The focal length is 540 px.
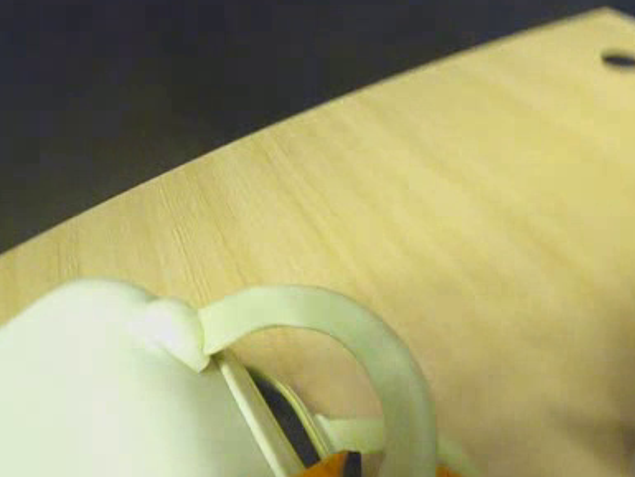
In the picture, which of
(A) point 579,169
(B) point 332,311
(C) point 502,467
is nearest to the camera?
(B) point 332,311

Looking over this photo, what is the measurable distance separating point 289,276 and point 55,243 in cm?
32.3

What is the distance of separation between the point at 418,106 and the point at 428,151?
0.087 m

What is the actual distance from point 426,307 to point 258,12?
14.25 inches

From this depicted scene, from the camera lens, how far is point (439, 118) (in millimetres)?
568

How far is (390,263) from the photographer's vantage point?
460mm

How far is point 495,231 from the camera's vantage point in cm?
45.6

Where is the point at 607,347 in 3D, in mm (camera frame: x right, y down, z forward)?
(223, 97, 357)

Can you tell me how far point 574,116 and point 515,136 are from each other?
8.2 cm

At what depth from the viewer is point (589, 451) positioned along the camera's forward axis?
301 mm

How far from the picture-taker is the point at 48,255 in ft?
1.934

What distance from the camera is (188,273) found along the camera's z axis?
0.519 m

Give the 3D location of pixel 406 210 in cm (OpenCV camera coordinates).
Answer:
(8.4, -3.0, 49.4)

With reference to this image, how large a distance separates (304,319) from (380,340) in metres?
0.025

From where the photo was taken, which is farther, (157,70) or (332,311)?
(157,70)

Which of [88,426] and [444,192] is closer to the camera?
[88,426]

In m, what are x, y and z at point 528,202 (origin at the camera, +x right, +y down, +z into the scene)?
(0.198, -0.039, 0.468)

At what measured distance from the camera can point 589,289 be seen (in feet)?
1.301

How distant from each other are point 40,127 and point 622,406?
596 millimetres

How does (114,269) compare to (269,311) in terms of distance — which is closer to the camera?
(269,311)

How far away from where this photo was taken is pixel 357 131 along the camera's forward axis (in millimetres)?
578

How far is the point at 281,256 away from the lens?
49.9 centimetres

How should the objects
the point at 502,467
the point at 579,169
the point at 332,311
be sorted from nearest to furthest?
the point at 332,311 < the point at 502,467 < the point at 579,169
